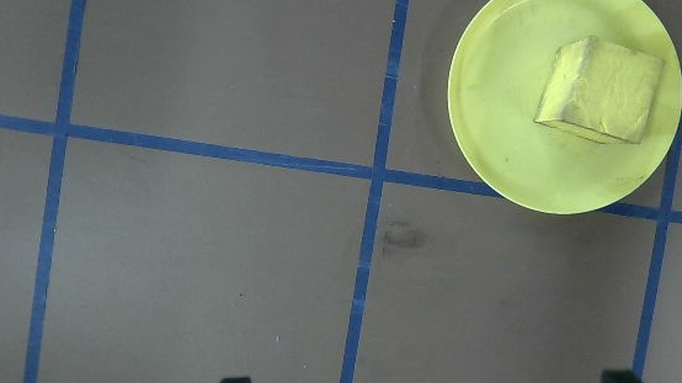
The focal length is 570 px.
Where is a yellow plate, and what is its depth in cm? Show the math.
Location: (547, 169)
Opposite edges: (481, 177), (649, 8)
Size in the image = sqrt((649 - 481)**2 + (177 - 8)**2) = 238 px
Physical size ~ 18.4 cm
Distance = focal length * physical size / size in the image = 570 * 18.4 / 238 = 44.1 cm
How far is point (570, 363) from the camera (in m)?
0.469
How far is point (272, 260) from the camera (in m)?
0.450
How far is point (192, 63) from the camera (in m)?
0.438
